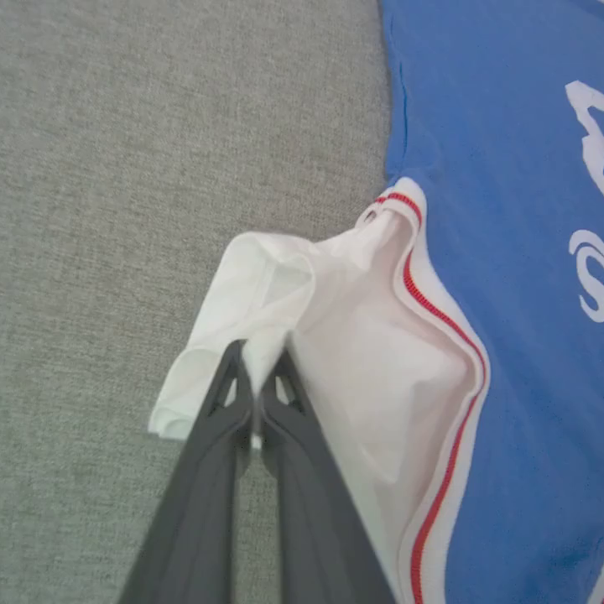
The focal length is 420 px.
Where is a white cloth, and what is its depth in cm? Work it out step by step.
Pixel: (369, 372)
Endpoints: (208, 292), (458, 409)
Size in the image = sqrt((458 - 208)^2 + (409 - 292)^2) = 276 px
Physical size: about 9.3 cm
Depth = focal length * physical size / size in the image = 420 * 9.3 / 276 = 14.2 cm
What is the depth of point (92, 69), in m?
0.139
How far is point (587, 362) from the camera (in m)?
0.171
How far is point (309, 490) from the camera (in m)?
0.063
